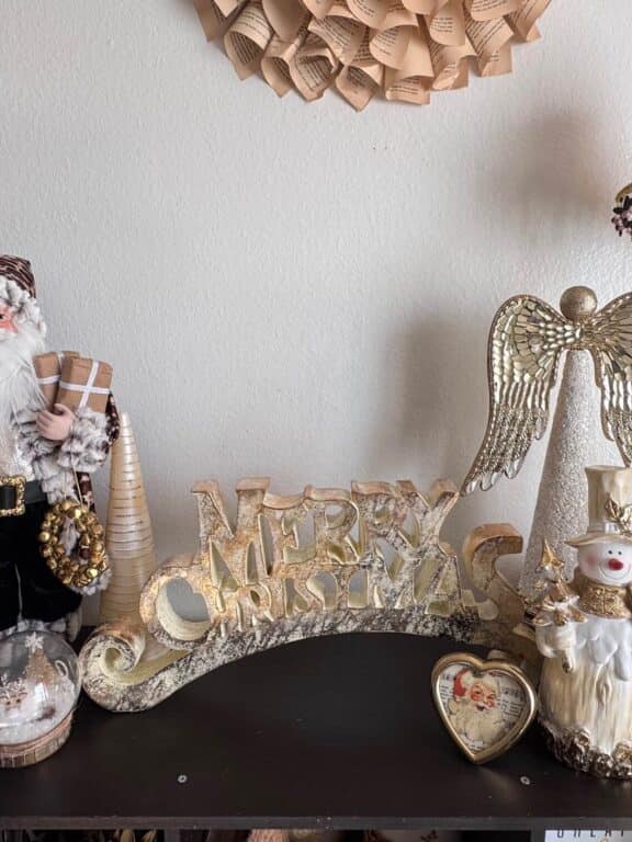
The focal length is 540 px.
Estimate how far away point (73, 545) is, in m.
0.677
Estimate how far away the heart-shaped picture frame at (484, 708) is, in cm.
59.2
